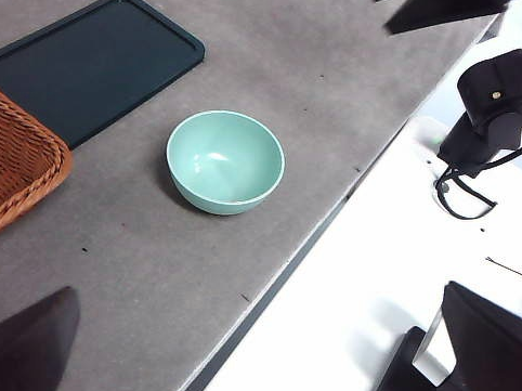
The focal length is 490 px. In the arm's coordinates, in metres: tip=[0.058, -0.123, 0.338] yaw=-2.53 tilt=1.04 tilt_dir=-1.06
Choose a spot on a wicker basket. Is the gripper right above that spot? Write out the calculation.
Wicker basket: pixel (12, 161)
Spot straight below the gripper: below the image
Gap right in the image ≈ -0.200 m
Gap up in the image ≈ 0.260 m
Image right, in the arm's axes = (cos(yaw), sin(yaw)) = (cos(-2.53), sin(-2.53)) = (-0.819, -0.574)
Image up, in the arm's axes = (-sin(yaw), cos(yaw)) = (0.574, -0.819)
Move = gap right × image right + gap up × image up = -0.200 × (-0.819, -0.574) + 0.260 × (0.574, -0.819) = (0.313, -0.098) m
New position = tip + move = (0.058, -0.123) + (0.313, -0.098) = (0.371, -0.221) m
Length of the move = √(0.313² + (-0.098)²) = 0.328 m
Lined up (within 0.02 m)? 0.328 ≥ 0.02, so no
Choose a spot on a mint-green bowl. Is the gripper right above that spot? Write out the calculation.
Mint-green bowl: pixel (226, 161)
Spot straight below the gripper: below the image
Gap right in the image ≈ 0.008 m
Gap up in the image ≈ 0.300 m
Image right, in the arm's axes = (cos(yaw), sin(yaw)) = (cos(-2.53), sin(-2.53)) = (-0.819, -0.574)
Image up, in the arm's axes = (-sin(yaw), cos(yaw)) = (0.574, -0.819)
Move = gap right × image right + gap up × image up = 0.008 × (-0.819, -0.574) + 0.300 × (0.574, -0.819) = (0.166, -0.250) m
New position = tip + move = (0.058, -0.123) + (0.166, -0.250) = (0.224, -0.373) m
Length of the move = √(0.166² + (-0.250)²) = 0.300 m
Lined up (within 0.02 m)? 0.300 ≥ 0.02, so no
